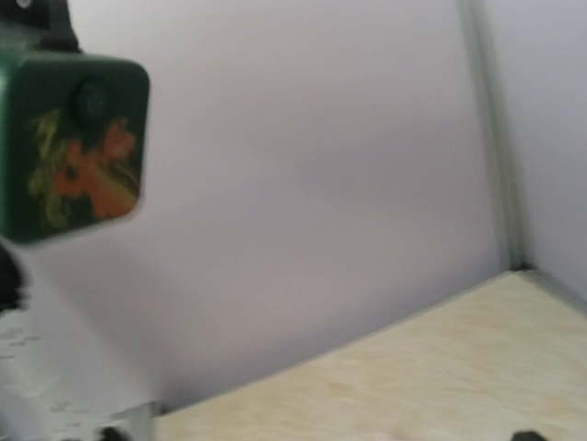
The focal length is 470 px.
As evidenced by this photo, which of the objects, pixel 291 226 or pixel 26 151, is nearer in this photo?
pixel 26 151

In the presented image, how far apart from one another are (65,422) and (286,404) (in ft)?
1.115

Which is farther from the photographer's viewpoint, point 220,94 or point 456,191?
point 456,191

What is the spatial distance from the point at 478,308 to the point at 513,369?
6.44 inches

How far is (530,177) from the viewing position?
0.762 m

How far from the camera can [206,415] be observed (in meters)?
0.730

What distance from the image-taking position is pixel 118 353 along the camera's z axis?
75.4cm

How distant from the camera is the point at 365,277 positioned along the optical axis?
819 millimetres

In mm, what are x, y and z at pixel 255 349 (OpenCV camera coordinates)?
(-67, 226, 812)

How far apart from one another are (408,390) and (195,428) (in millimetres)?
340

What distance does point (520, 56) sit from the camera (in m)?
0.669

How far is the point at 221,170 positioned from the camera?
0.701 meters

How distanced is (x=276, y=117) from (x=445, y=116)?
0.952 feet

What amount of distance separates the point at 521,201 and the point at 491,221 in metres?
0.070

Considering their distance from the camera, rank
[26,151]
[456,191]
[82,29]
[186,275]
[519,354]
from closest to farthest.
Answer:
[26,151], [82,29], [519,354], [186,275], [456,191]

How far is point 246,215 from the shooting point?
73.3cm

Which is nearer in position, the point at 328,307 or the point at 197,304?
the point at 197,304

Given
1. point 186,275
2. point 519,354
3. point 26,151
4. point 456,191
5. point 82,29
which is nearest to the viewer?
point 26,151

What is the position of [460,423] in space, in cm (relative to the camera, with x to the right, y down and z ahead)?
(21.9, 26.6, 57.1)

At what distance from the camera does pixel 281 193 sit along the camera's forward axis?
0.735 metres

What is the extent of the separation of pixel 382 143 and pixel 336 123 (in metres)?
0.087

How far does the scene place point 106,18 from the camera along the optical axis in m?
0.593

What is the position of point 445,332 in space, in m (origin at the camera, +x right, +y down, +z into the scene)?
(0.250, 0.184, 0.745)
